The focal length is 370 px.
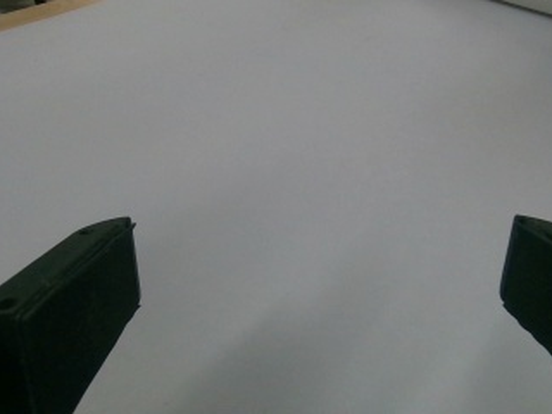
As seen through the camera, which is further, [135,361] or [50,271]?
[135,361]

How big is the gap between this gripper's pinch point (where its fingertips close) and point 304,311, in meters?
0.049

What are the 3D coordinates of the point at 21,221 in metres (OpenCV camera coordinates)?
(-0.120, 0.007, 0.176)

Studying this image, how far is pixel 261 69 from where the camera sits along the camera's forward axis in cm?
26.6

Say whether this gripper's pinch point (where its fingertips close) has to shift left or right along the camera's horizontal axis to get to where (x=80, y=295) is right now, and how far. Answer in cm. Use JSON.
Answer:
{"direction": "left", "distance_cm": 4.7}

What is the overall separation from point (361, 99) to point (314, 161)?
0.226 ft

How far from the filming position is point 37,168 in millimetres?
200

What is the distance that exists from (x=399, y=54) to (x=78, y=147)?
9.13 inches

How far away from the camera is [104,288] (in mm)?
76

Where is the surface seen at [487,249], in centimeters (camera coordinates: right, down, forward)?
(9.5, 1.9, 16.7)

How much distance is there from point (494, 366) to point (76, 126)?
241 millimetres

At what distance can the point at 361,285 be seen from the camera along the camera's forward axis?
0.507 ft

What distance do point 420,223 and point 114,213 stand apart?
0.146 m

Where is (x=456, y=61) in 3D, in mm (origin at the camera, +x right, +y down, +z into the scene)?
(134, -109, 275)

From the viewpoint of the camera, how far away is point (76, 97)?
9.58 inches

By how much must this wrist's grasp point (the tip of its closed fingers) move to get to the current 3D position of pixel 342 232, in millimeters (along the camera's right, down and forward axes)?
(19, 5, 60)

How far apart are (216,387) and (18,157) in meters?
0.169

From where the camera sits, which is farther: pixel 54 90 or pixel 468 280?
pixel 54 90

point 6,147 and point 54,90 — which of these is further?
point 54,90

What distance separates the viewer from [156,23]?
0.314 m

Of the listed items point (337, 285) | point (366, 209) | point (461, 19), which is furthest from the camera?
point (461, 19)

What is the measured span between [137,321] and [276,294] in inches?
2.17

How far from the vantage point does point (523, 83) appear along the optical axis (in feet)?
0.840

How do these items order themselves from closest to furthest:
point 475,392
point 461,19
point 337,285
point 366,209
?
point 475,392 → point 337,285 → point 366,209 → point 461,19

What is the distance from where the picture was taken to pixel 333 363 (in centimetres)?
13.4

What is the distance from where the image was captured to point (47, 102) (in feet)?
0.785

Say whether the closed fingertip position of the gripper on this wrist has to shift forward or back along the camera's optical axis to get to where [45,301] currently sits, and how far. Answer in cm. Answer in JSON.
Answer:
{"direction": "back", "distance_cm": 5.3}
